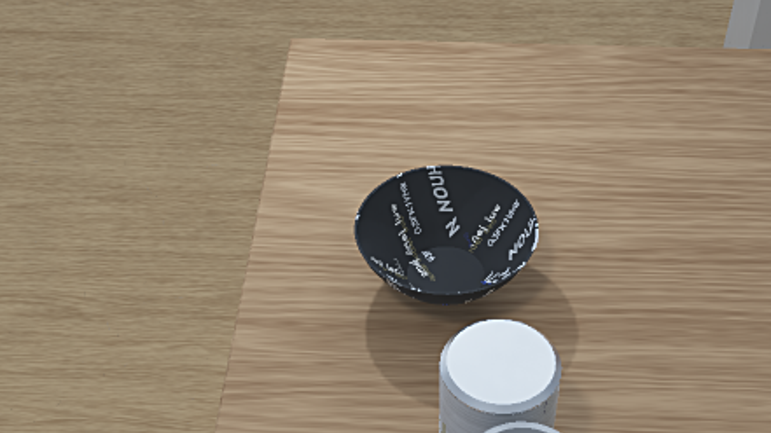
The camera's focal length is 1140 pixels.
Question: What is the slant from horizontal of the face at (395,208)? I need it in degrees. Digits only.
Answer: 56

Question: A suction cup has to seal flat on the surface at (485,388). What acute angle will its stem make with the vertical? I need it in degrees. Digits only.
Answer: 0

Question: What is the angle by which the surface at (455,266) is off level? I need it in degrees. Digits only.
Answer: 0

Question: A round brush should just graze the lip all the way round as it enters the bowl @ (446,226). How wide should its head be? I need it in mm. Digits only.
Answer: 132

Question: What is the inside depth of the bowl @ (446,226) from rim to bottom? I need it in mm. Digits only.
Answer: 51

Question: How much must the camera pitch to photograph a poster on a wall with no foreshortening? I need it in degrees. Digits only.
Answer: 44

